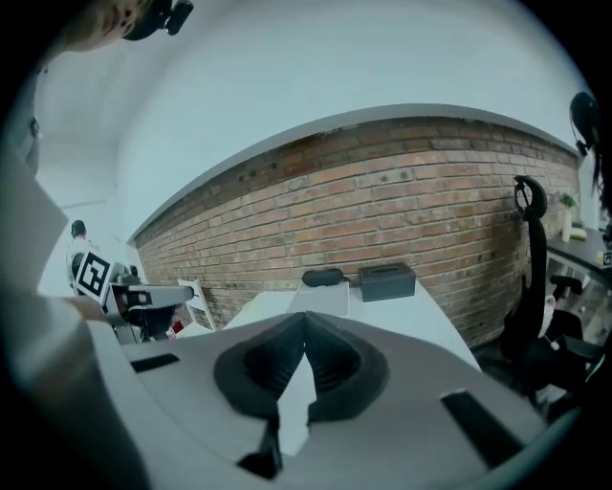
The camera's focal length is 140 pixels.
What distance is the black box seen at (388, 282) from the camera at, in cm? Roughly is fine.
47
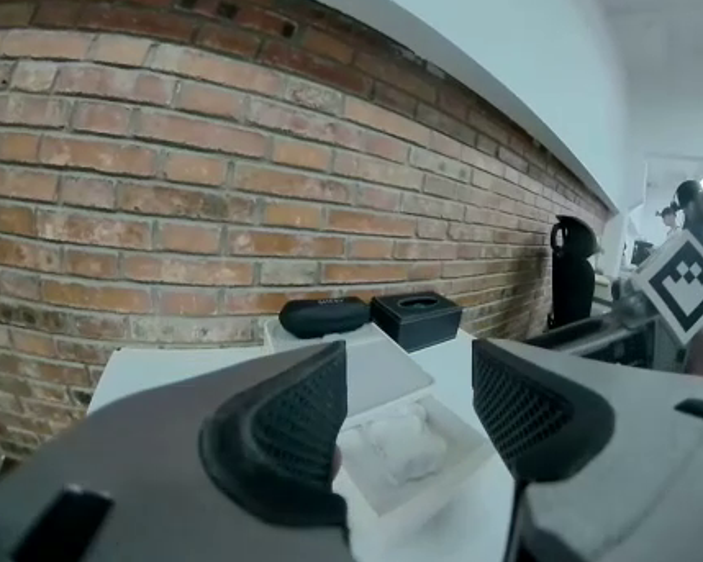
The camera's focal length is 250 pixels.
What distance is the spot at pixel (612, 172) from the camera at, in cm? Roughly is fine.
105
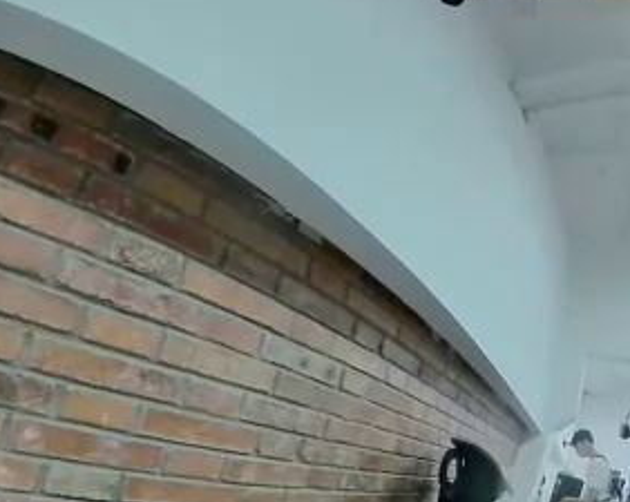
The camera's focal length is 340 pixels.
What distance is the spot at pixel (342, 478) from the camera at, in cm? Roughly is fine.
71
